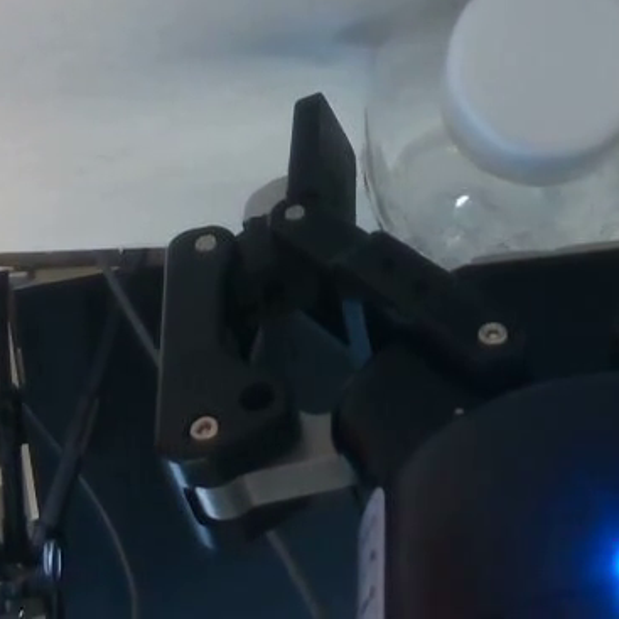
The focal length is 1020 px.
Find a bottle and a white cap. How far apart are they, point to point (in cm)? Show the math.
Bottle: at (515, 113), depth ≈ 15.8 cm
White cap: at (549, 61), depth ≈ 15.9 cm
Gap across the image ≈ 1.0 cm
Depth gap = 15.9 - 15.8 = 0.1 cm
Distance = sqrt(gap across the image^2 + depth gap^2) = sqrt(1.0^2 + 0.1^2) = 1.0 cm
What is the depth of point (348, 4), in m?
0.218
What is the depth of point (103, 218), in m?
0.535
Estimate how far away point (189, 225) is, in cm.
60.2
